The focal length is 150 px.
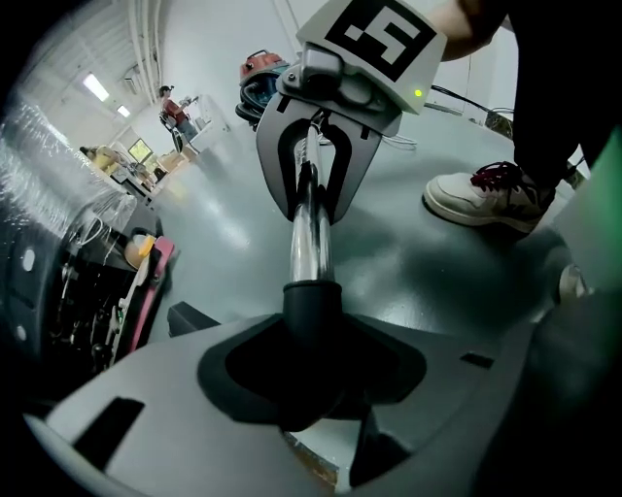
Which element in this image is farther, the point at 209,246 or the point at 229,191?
the point at 229,191

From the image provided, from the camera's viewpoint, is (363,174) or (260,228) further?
(260,228)

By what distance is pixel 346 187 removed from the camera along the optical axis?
12.8 cm

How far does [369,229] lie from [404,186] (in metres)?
0.139

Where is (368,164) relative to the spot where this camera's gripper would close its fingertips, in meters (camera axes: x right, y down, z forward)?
(0.045, -0.126, 0.008)

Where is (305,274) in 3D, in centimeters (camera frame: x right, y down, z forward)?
(-0.3, 2.1, 10.4)

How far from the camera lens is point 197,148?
181.8 centimetres

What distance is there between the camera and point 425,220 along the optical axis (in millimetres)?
221

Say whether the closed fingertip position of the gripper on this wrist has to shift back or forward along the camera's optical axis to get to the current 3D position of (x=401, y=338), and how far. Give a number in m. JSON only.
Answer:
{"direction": "back", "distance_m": 0.059}

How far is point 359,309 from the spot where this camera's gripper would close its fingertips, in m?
0.103

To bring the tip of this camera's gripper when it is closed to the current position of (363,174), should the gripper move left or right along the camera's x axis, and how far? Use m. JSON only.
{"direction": "right", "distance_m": 0.041}

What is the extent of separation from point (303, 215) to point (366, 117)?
0.326 ft

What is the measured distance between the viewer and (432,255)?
0.623 ft

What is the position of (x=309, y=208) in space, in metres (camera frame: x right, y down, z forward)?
(-0.001, -0.033, 0.130)

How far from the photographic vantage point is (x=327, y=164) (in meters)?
0.365

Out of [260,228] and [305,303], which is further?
[260,228]

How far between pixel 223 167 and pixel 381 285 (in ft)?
2.659

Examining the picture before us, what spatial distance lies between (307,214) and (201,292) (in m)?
0.311

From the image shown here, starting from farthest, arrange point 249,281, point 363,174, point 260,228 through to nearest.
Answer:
point 260,228 > point 249,281 > point 363,174

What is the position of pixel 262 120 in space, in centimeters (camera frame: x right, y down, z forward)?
(-3.9, -10.2, 9.6)

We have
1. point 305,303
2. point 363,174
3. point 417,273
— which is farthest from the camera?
point 417,273

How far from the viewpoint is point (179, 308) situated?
107 millimetres

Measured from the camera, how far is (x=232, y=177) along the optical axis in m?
0.509

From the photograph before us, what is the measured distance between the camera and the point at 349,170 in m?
0.120

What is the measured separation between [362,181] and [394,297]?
0.249m

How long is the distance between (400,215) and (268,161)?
0.236 metres

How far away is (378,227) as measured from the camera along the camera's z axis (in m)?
0.239
